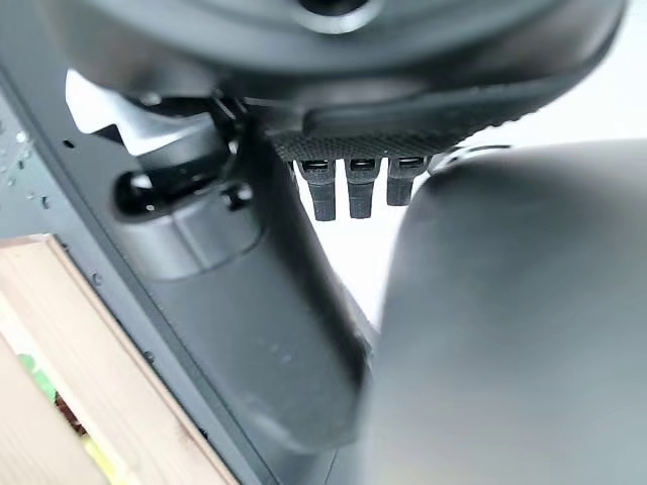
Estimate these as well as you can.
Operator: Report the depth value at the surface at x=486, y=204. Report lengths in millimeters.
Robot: 89
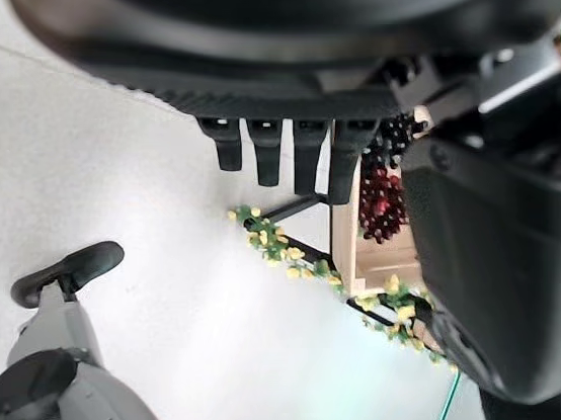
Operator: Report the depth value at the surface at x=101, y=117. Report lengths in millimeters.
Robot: 581
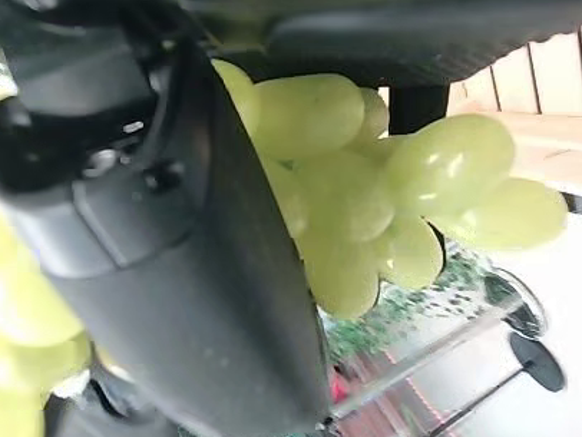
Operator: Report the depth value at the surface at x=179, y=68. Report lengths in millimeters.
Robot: 57
